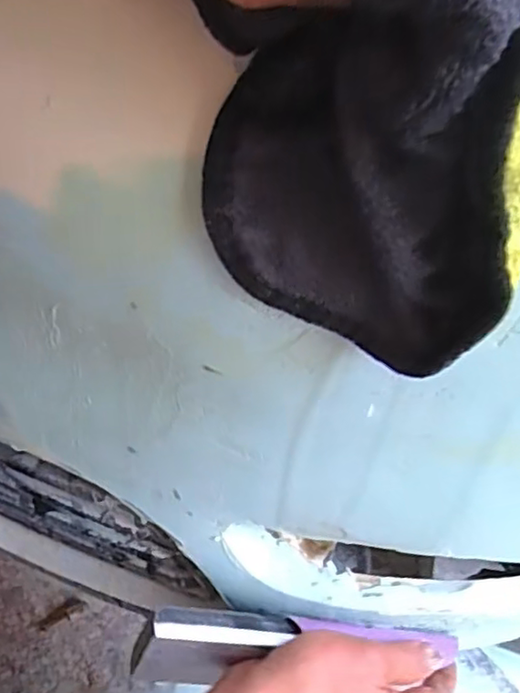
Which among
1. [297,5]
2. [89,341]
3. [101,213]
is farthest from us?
[89,341]

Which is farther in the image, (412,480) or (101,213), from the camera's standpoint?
(412,480)

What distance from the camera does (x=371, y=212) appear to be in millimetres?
196

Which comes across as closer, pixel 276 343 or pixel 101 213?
pixel 101 213

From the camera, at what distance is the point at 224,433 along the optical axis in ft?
1.036

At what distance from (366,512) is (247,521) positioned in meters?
0.070

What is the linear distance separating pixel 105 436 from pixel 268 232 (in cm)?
16.7

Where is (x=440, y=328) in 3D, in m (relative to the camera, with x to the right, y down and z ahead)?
(0.064, -0.005, 0.239)

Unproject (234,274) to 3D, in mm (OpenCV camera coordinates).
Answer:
(-11, -25, 241)

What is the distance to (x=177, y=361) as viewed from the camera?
11.35 inches

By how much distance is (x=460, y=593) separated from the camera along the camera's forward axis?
16.59 inches

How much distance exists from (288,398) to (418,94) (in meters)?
0.158

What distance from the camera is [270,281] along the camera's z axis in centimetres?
24.0

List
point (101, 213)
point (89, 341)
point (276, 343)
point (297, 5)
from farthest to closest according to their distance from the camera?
point (89, 341) → point (276, 343) → point (101, 213) → point (297, 5)

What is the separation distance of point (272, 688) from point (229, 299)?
0.235 metres

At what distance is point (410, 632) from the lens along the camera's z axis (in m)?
0.439

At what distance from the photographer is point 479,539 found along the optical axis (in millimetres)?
354

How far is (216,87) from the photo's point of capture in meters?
0.210

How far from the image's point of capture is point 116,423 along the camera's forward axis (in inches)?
13.08

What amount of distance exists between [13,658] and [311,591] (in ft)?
1.593

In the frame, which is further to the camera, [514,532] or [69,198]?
[514,532]

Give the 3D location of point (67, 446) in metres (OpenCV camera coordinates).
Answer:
(-0.111, 0.059, 0.354)

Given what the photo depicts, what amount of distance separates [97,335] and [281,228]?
0.110 meters
